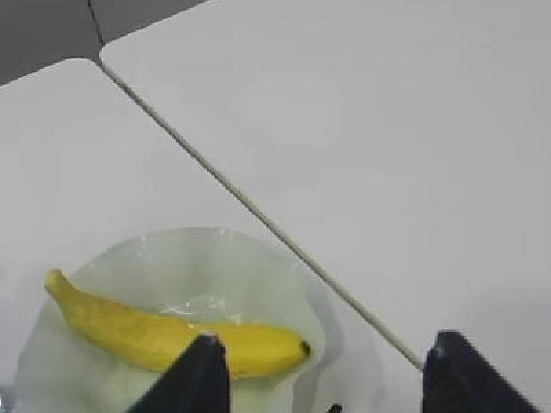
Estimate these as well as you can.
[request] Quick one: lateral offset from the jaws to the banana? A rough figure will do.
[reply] left 13 cm
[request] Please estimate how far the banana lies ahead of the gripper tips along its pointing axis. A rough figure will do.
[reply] 34 cm
